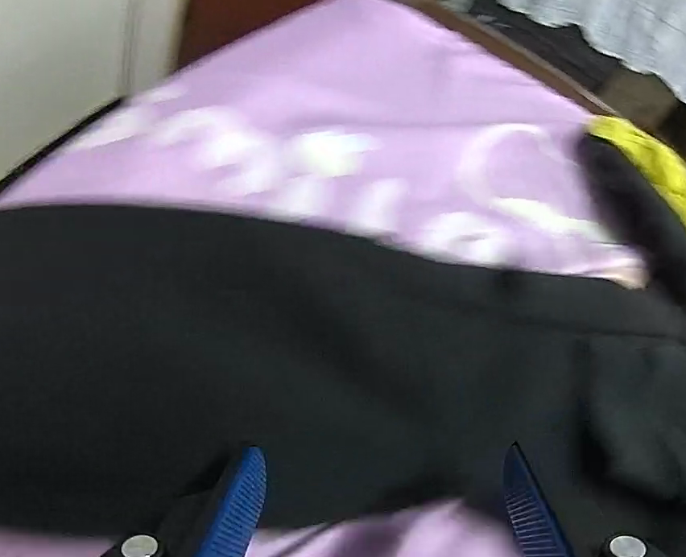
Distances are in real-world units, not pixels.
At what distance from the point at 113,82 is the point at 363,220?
1222 millimetres

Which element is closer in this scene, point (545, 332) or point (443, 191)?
point (545, 332)

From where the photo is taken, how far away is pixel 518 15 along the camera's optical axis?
3.297ft

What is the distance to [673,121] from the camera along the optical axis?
1.01 metres

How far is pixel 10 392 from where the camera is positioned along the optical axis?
0.12 meters

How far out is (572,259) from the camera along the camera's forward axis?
277 mm

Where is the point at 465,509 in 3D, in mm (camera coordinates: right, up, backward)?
(42, -80, -155)

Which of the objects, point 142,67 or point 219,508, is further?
point 142,67

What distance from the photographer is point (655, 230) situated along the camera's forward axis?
11.16 inches

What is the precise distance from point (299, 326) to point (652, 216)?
0.854 ft

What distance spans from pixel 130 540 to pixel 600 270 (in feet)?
0.95

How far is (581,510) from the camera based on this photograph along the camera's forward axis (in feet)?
0.25

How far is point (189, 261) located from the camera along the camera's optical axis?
16.7cm

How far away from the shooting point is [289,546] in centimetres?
13.2

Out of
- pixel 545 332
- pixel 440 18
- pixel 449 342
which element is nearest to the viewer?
pixel 449 342

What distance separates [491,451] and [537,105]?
375mm

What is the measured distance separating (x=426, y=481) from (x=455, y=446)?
0.63 inches

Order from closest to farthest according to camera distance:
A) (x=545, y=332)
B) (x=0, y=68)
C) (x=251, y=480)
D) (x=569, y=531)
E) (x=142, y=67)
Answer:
1. (x=569, y=531)
2. (x=251, y=480)
3. (x=545, y=332)
4. (x=0, y=68)
5. (x=142, y=67)

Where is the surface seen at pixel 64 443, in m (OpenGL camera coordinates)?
(-0.081, -0.045, -0.120)

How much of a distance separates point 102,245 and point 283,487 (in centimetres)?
10.3

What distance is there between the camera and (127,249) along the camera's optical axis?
0.533 feet

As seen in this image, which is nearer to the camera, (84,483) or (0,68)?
(84,483)

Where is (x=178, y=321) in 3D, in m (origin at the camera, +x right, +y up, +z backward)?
(-0.053, -0.013, -0.154)
